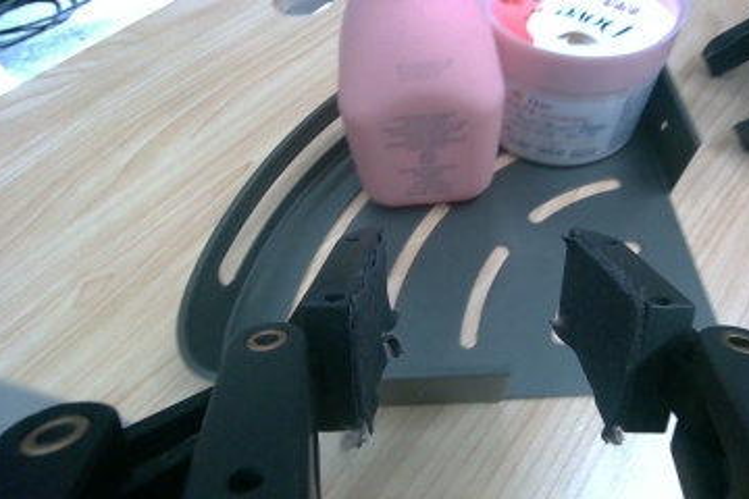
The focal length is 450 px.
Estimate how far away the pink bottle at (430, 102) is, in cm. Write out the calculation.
True size ≈ 6.7 cm
Endpoints: (340, 102), (502, 102)
Size in pixels = 502 − 340 = 162 px
Distance from the camera = focal length × true size ÷ size in pixels = 450 × 6.7 ÷ 162 = 18.6 cm
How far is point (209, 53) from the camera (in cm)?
32.3
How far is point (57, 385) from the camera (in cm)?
19.9
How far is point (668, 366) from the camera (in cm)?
7.7
